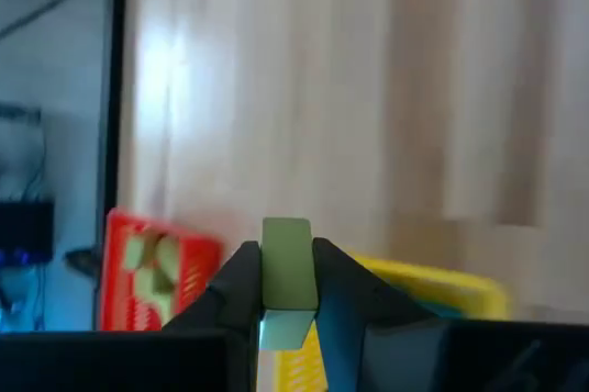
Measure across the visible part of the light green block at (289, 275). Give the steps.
Actual size: about 4.0 cm
Edges: (289, 217), (289, 349)
Size in pixels = 349 - 217 = 132 px
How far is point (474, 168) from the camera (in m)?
0.20
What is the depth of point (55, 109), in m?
2.76
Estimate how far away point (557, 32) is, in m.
0.18
